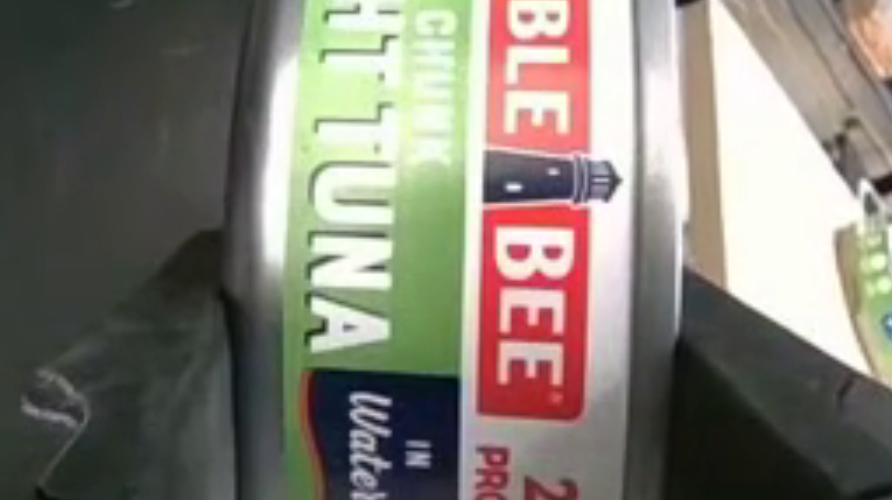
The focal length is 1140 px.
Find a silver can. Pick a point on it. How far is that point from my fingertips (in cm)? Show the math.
Where the fingertips would meet: at (435, 286), depth ≈ 10.9 cm
Silver can: at (456, 169), depth ≈ 8.2 cm
Forward = object depth − fingertip depth = 8.2 − 10.9 = -2.7 cm
Right of the fingertips ≈ -0.1 cm
Down from the fingertips ≈ -1.3 cm
Distance = √(forward² + right² + down²) = √((-2.7)² + (-0.1)² + (-1.3)²) = 3.0 cm
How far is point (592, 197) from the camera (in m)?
0.081
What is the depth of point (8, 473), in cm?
6.3
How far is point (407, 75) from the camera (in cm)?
8.4
